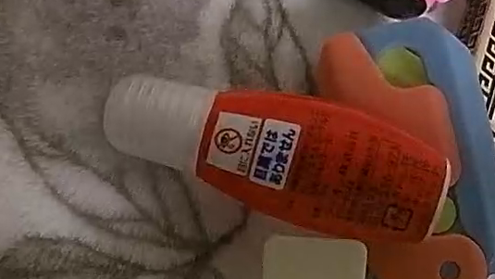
To place the orange bottle at the horizontal centre of the image, should we move it left or right? Return JSON.
Answer:
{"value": "left"}
Is a gripper opening of 1 centimeter wide enough to fit around the orange bottle? Return JSON.
Answer:
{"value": false}
